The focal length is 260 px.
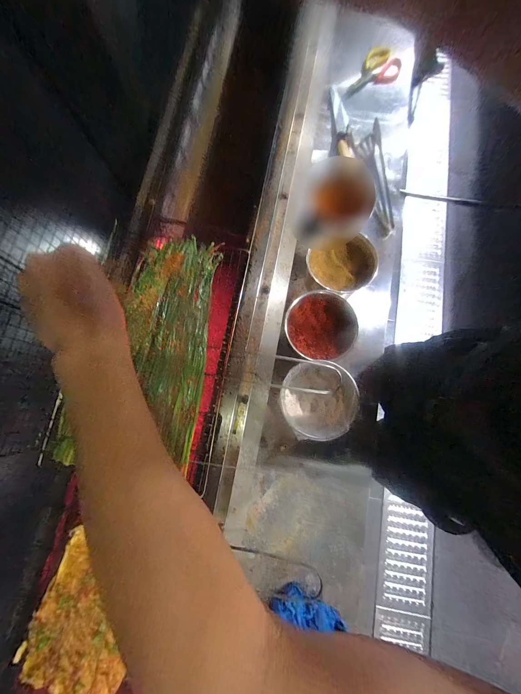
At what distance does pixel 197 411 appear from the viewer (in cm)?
39.4

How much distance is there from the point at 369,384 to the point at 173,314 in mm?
491

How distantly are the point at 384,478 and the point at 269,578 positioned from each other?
12.51 inches

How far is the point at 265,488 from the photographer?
0.596 metres

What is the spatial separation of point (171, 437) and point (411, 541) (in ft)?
1.624

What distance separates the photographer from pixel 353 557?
0.567 metres

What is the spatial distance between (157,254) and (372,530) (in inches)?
27.68

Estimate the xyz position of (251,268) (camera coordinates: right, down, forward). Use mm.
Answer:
(-16, -138, 467)

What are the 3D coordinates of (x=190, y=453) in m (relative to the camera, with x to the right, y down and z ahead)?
(-0.100, 0.152, 0.378)

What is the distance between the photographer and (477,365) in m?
0.539

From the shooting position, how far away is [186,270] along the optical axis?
17.09 inches

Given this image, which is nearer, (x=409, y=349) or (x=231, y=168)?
(x=409, y=349)

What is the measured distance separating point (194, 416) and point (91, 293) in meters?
0.225

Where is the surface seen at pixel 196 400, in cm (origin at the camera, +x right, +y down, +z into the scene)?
(-9.6, 8.1, 39.7)

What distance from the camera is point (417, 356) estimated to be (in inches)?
23.68

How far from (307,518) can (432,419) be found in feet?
1.162

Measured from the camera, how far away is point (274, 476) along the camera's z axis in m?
0.598

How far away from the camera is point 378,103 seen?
0.790 meters

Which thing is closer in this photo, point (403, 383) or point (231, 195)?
point (403, 383)

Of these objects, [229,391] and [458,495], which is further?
[458,495]

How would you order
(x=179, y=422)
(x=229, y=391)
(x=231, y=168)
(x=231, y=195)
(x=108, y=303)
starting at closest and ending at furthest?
1. (x=108, y=303)
2. (x=179, y=422)
3. (x=229, y=391)
4. (x=231, y=168)
5. (x=231, y=195)

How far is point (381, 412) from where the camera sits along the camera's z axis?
63.7cm

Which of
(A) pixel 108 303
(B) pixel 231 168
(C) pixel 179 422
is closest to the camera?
(A) pixel 108 303
